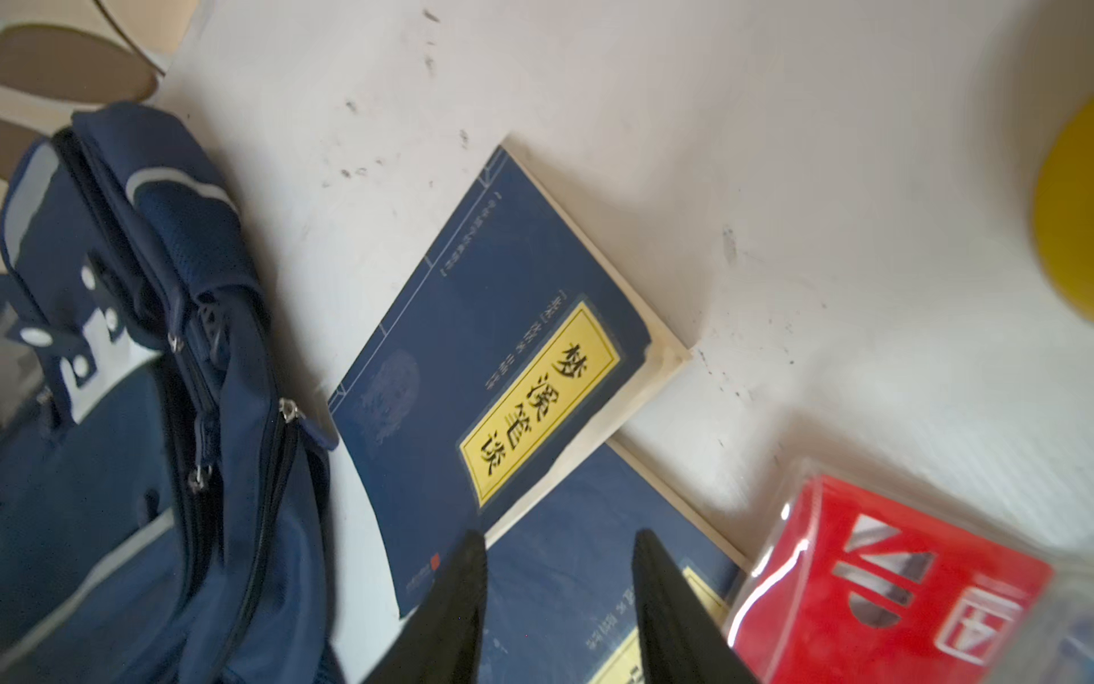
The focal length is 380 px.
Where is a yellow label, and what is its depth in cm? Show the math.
Location: (575, 359)
Endpoints: (510, 383), (556, 426)
Size in pixels = sqrt((556 - 510)^2 + (426 - 383)^2) = 63 px
True size ≈ 2.9 cm
Depth = focal length * true size / size in pixels = 380 * 2.9 / 63 = 17.5 cm
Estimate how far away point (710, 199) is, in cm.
15.4
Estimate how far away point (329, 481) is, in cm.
25.7
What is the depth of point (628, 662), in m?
0.173
